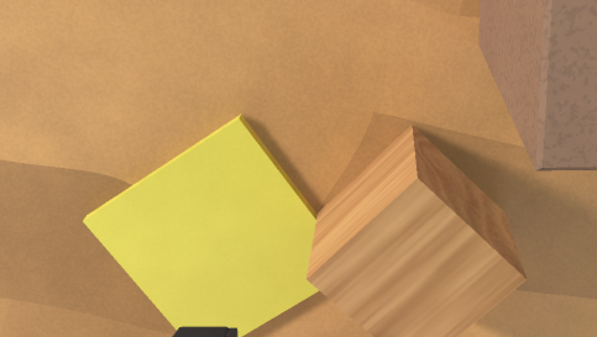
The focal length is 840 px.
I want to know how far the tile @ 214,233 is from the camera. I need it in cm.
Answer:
20.8 cm
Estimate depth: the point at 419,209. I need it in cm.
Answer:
16.9 cm
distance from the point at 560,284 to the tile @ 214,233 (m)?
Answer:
0.087 m
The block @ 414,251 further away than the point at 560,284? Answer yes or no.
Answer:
no
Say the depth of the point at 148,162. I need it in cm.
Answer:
20.6 cm
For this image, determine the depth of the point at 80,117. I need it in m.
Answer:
0.204 m
